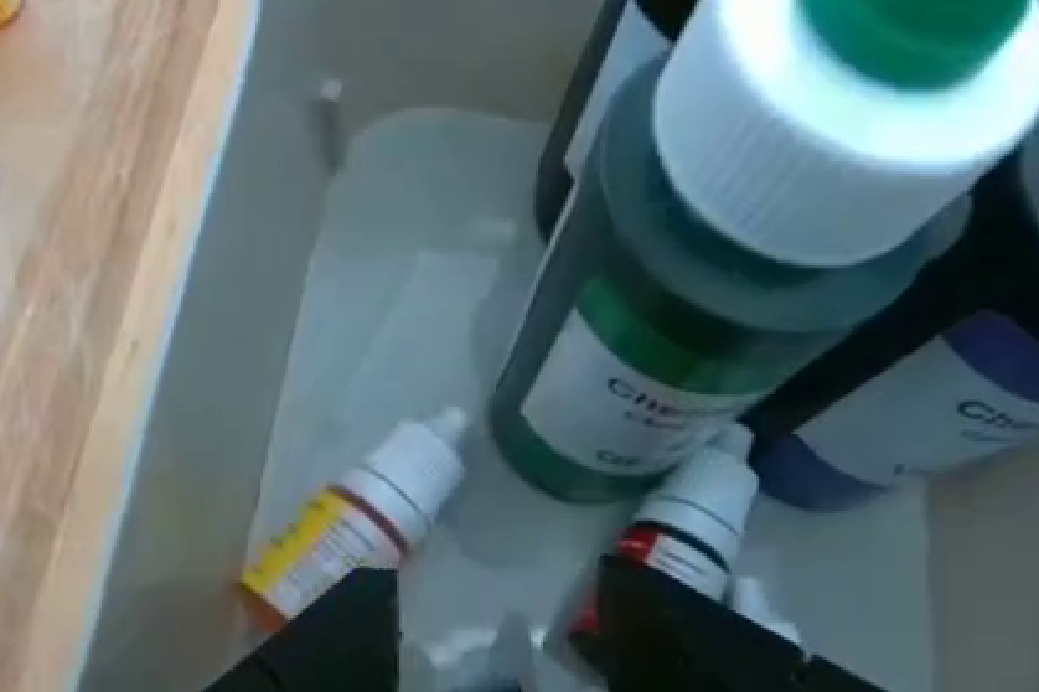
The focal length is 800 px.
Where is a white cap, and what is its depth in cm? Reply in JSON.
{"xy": [819, 157], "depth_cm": 6.1}
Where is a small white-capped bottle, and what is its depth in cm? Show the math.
Location: (365, 519)
Opposite edges: (256, 614), (457, 445)
Size in the image = sqrt((457 - 256)^2 + (614 - 445)^2) = 263 px
Actual size: about 4.3 cm
Distance from the camera = focal length * actual size / size in the image = 800 * 4.3 / 263 = 13.1 cm
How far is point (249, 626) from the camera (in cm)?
13.6
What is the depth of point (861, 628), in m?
0.144
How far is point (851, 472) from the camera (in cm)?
12.9
